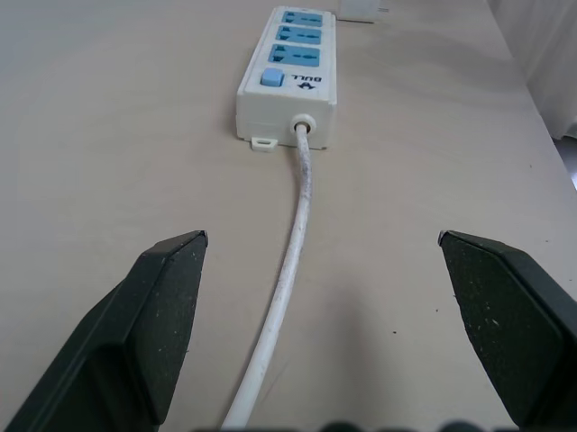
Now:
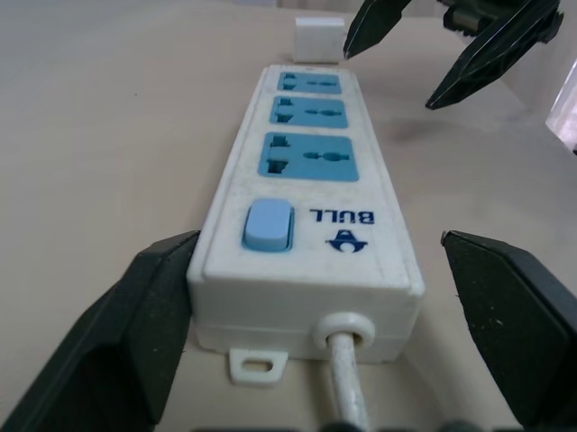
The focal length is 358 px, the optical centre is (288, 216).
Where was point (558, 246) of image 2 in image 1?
[481, 141]
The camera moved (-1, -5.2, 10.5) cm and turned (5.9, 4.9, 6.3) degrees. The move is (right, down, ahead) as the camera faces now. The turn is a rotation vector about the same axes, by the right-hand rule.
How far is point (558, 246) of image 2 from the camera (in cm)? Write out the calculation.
In image 1: (481, 141)
Lens distortion: small
Corrected for the turn = (481, 141) rotated by (-5.9, -4.9, -6.3) degrees = (433, 163)
Shift in x = 433 − 558 = -125 px
Pixels from centre = 433 − 288 = 145 px
Depth = (focal length × move right − pixels from centre × move ahead) / shift = (358 × (-1) − 145 × 10.5) / (-125) = (-358 − 1522.5) / (-125) = -1880.5 / (-125) = 15.0 cm
